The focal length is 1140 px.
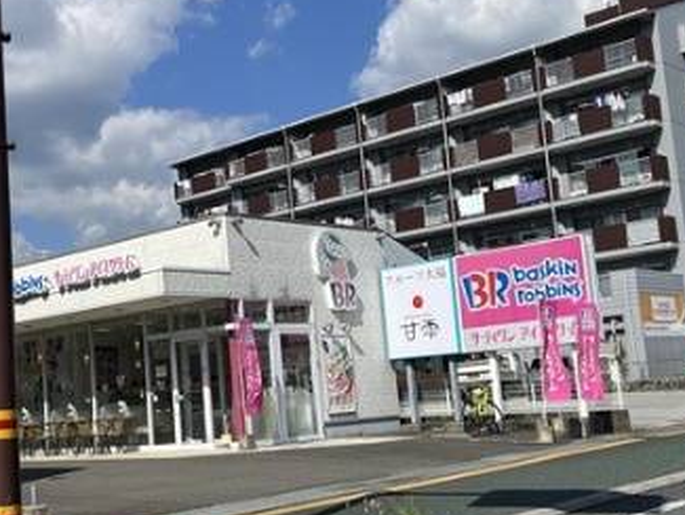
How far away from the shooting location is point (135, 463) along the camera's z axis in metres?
21.6

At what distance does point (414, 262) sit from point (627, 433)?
26.3 ft

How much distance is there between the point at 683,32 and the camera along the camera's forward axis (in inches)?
2236

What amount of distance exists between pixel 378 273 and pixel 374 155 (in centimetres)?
3711

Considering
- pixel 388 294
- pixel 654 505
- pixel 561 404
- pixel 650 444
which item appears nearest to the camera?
pixel 654 505

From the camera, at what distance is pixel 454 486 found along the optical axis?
14.2 m

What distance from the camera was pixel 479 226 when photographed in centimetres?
5963

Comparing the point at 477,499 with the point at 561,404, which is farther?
the point at 561,404

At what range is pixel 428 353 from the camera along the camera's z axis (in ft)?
90.4

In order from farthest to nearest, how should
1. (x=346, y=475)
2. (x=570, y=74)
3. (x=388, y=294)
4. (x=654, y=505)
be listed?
(x=570, y=74)
(x=388, y=294)
(x=346, y=475)
(x=654, y=505)

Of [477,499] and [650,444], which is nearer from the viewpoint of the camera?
[477,499]

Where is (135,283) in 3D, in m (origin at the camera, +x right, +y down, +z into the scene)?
(-4.34, 0.55, 23.71)

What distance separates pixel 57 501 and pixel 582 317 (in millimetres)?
13065

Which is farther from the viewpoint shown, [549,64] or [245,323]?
[549,64]

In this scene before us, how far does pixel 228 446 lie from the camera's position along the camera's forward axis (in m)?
24.1

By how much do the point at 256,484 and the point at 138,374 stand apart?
1139 centimetres

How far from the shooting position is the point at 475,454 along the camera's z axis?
787 inches

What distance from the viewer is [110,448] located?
2626 cm

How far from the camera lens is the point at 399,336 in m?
28.3

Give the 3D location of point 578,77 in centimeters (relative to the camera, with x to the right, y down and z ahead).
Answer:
(1132, -868, 5641)

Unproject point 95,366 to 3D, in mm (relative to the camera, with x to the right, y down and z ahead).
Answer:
(-6025, 2657, 27485)

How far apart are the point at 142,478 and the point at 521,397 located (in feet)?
40.1

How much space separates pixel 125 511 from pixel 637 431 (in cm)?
1424
